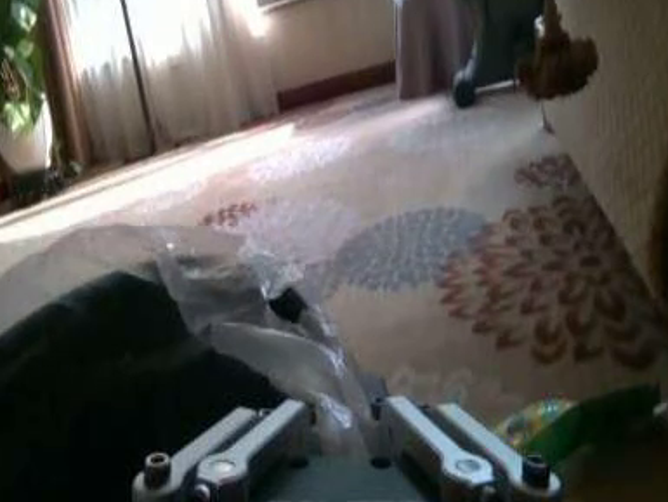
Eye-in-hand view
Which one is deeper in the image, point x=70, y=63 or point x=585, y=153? Point x=70, y=63.
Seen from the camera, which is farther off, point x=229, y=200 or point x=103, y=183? Point x=103, y=183.
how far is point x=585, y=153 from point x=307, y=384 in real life 1.05 m.
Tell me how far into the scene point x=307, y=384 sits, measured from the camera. 0.21 m.
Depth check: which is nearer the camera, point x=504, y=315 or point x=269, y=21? Point x=504, y=315.
